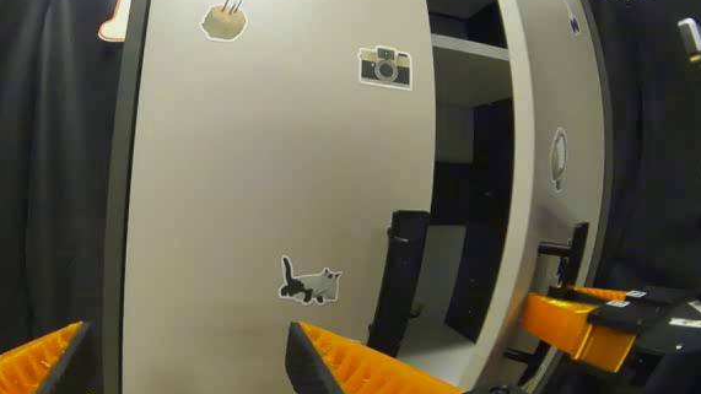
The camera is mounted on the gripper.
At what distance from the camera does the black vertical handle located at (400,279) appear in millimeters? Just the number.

296

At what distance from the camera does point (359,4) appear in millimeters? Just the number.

302

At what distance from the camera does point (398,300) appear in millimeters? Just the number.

299

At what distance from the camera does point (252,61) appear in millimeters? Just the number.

278

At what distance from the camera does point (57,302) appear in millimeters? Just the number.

712

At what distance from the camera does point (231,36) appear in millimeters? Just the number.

271

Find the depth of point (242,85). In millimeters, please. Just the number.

278

